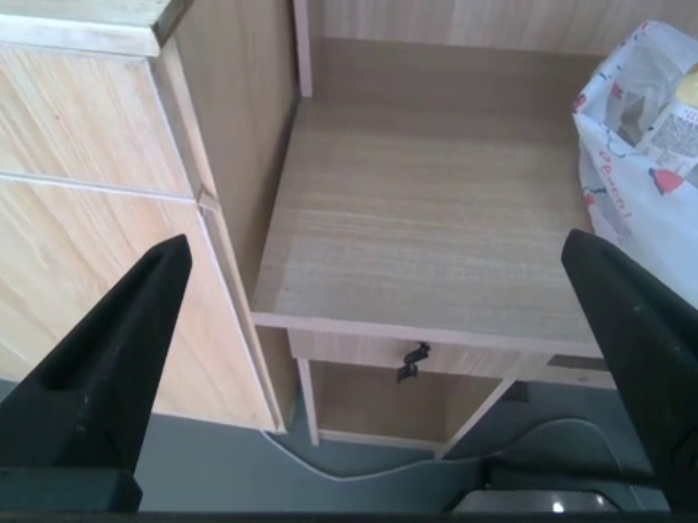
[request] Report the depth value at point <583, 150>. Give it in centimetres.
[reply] 52
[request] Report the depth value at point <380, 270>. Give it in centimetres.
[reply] 46
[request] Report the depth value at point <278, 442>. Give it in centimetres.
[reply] 101
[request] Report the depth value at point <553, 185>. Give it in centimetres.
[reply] 54
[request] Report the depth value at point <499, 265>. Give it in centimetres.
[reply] 47
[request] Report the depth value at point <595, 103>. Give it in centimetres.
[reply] 50
